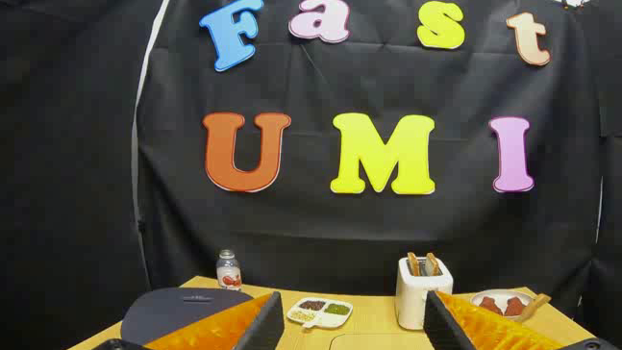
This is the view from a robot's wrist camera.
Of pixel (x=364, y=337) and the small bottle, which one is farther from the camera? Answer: small bottle
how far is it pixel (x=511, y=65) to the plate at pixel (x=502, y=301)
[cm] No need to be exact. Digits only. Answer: 87
